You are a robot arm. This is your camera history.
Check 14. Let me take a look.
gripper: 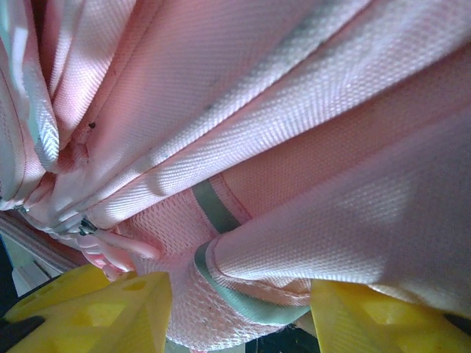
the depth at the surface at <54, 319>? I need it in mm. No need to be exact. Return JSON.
{"value_mm": 63}
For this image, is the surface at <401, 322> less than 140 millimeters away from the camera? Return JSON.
{"value": true}
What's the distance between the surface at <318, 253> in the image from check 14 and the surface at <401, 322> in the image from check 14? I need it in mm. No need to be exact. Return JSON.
{"value_mm": 23}
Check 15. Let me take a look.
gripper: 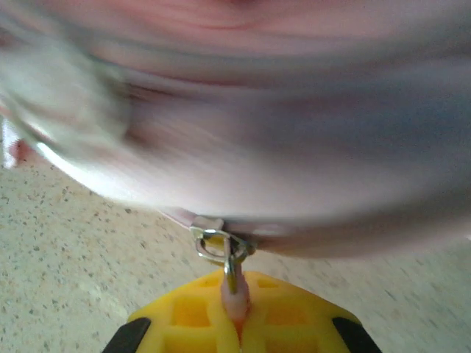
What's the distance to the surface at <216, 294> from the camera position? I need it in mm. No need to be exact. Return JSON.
{"value_mm": 75}
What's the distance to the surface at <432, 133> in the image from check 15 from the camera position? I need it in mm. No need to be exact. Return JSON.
{"value_mm": 136}
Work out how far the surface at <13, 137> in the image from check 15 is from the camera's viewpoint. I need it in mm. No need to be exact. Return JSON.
{"value_mm": 208}
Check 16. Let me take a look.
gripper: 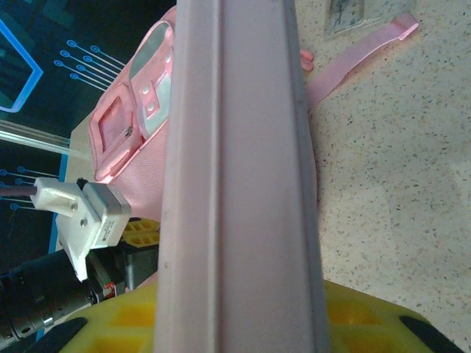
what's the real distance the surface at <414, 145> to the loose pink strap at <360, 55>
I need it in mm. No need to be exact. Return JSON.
{"value_mm": 107}
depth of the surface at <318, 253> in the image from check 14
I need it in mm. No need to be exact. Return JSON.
{"value_mm": 68}
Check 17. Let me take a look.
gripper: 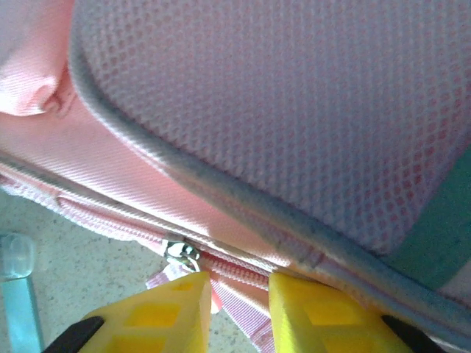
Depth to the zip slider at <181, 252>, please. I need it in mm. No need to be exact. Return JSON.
{"value_mm": 100}
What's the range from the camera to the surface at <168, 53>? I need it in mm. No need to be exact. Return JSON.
{"value_mm": 68}
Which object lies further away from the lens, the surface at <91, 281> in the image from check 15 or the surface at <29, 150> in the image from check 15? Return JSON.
{"value": "surface at <29, 150> in the image from check 15"}
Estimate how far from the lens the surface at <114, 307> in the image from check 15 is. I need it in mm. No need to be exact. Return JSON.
{"value_mm": 174}
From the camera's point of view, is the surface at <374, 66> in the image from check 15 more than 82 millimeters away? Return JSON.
{"value": true}
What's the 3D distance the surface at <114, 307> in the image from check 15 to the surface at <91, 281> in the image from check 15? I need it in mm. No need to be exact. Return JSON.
{"value_mm": 23}
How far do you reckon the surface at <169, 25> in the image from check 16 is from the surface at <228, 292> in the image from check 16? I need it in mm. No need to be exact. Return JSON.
{"value_mm": 423}
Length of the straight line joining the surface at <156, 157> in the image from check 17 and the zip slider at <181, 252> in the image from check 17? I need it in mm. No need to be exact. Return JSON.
{"value_mm": 45}
